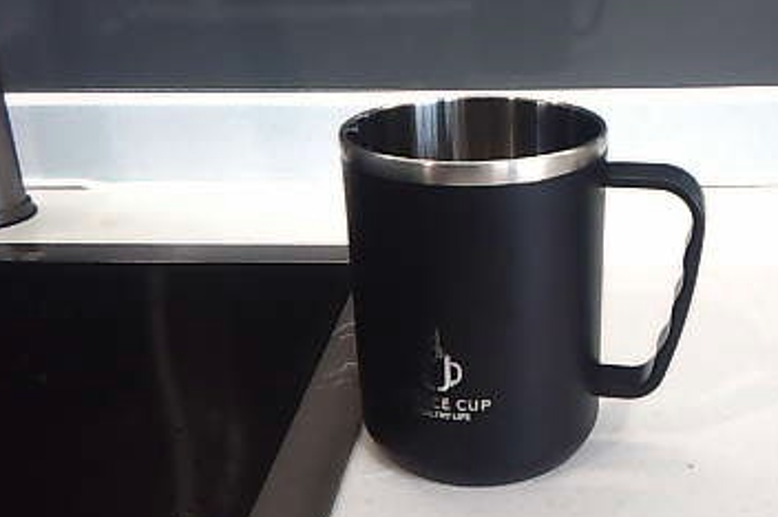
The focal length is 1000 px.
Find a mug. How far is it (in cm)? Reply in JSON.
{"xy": [474, 195], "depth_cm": 28.1}
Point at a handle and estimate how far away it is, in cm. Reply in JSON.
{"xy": [631, 383], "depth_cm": 33.0}
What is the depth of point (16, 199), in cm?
57.1
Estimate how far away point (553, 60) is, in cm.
60.7
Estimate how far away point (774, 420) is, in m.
0.358
